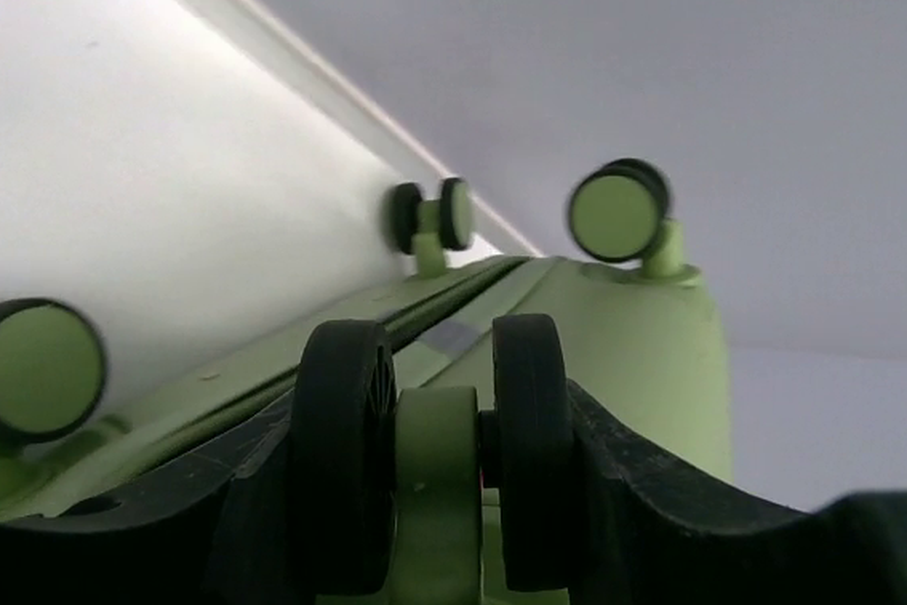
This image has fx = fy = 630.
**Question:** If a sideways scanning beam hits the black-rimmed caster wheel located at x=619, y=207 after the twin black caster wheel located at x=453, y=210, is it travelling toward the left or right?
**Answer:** right

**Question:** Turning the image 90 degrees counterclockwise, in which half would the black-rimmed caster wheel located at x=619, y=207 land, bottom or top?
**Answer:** top

